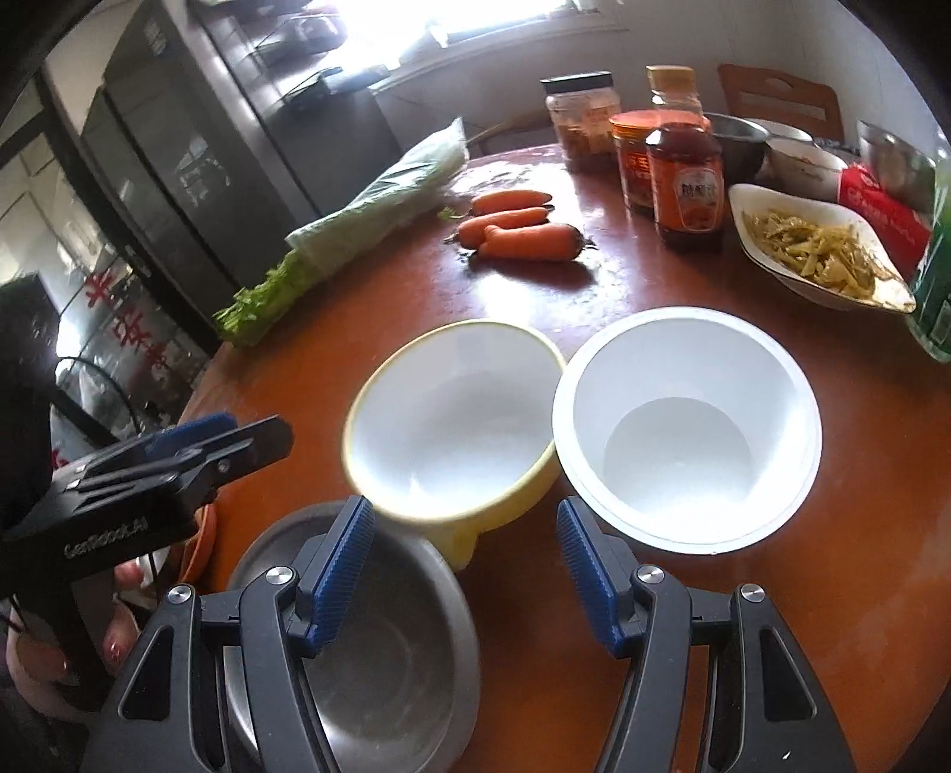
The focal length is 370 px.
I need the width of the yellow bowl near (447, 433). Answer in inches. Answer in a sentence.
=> The real width of the yellow bowl near (447, 433) is roughly 4.3 inches.
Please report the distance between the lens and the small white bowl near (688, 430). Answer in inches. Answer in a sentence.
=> The camera depth at the small white bowl near (688, 430) is 6.2 inches.
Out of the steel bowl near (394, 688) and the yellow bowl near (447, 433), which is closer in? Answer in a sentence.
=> Measured from the camera, the closer of the steel bowl near (394, 688) and the yellow bowl near (447, 433) is the steel bowl.
